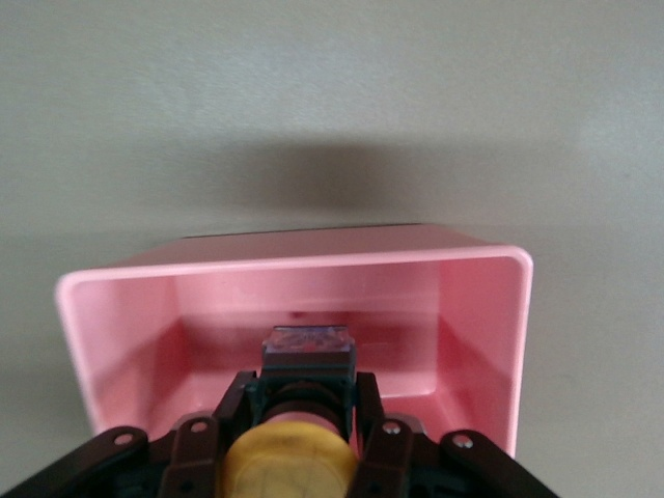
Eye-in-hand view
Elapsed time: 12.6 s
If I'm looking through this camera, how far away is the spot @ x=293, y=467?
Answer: Around 9.8cm
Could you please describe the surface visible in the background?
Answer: It is a plain, smooth, greyish surface with a slight sheen.
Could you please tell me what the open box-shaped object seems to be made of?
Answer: It seems to be made of smooth plastic.
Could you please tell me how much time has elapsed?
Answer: The elapsed time is 12.6 s.
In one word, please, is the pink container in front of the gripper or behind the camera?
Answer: Front
